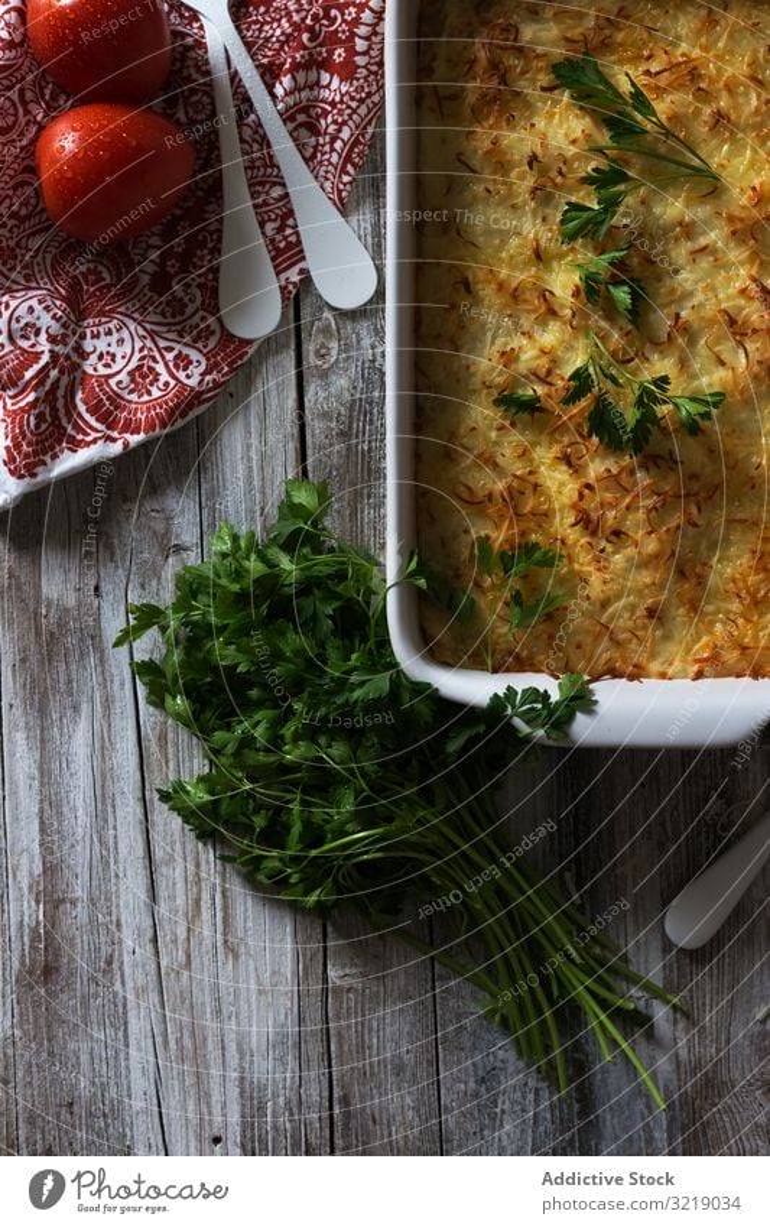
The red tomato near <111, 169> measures 59 millimeters across.
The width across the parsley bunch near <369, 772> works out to 164 millimeters.
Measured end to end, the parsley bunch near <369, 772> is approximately 305 millimeters.
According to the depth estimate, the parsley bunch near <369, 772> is 709 millimeters from the camera.
